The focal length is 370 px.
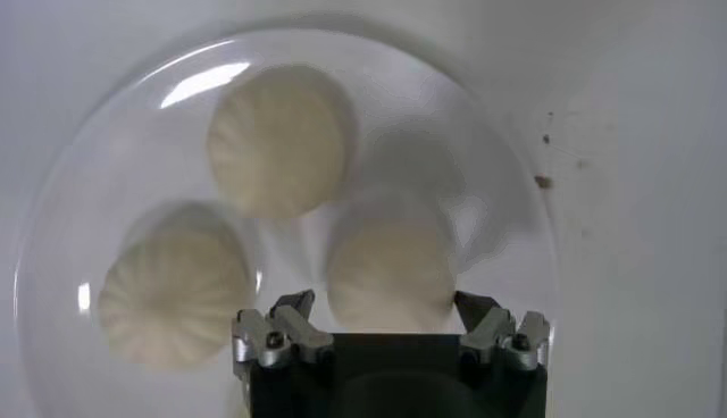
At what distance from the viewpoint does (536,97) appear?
25.2 cm

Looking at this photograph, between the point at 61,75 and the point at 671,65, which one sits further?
the point at 671,65

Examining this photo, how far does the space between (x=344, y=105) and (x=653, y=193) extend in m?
0.228

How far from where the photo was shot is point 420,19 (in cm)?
24.2

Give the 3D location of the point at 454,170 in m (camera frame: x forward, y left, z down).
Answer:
(0.238, -0.056, -0.025)

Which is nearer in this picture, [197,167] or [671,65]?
[197,167]

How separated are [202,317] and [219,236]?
1.94 inches

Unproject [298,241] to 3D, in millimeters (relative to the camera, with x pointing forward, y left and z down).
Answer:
(238, 44, 20)

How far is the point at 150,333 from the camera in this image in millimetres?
203

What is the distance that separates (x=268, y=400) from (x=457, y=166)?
0.559ft

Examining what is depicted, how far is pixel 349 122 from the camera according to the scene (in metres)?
0.230

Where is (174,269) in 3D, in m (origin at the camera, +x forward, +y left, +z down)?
(0.210, 0.110, 0.034)

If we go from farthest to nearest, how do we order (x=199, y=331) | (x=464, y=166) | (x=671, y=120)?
1. (x=671, y=120)
2. (x=464, y=166)
3. (x=199, y=331)

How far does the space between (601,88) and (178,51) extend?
28.1cm

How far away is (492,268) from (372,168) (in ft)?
0.339

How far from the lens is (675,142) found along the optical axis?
26.3cm

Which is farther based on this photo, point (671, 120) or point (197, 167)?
point (671, 120)

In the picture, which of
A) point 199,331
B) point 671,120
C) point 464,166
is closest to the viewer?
point 199,331

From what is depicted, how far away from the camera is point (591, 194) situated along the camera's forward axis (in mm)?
259

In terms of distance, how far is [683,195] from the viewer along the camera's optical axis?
0.872ft

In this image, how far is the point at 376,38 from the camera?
0.240 m

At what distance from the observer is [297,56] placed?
215 mm

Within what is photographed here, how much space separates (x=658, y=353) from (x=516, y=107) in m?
0.208
